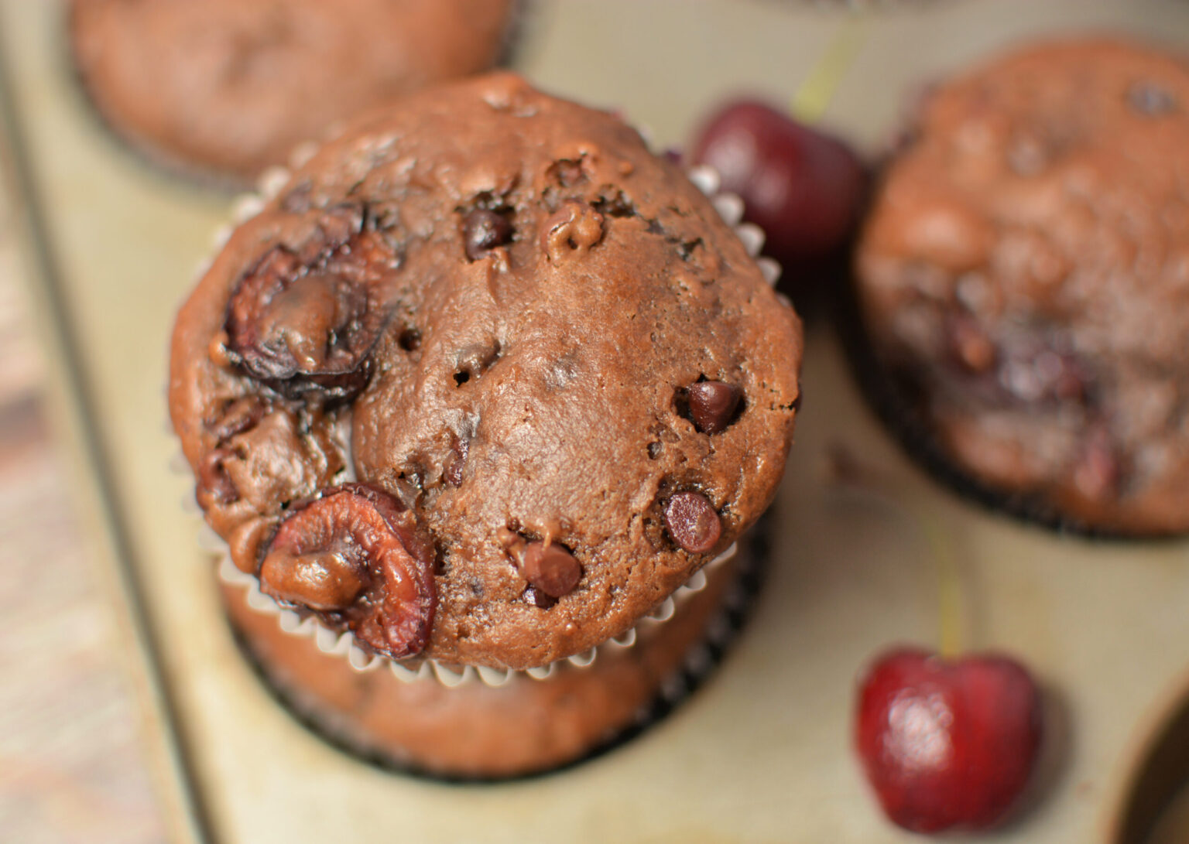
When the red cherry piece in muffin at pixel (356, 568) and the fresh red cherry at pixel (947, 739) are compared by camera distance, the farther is the fresh red cherry.
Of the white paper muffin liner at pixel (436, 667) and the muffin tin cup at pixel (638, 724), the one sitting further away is the muffin tin cup.
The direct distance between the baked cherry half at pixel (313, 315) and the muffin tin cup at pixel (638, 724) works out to 7.4 centimetres.
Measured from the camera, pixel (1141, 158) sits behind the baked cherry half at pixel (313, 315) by 4.5 centimetres.
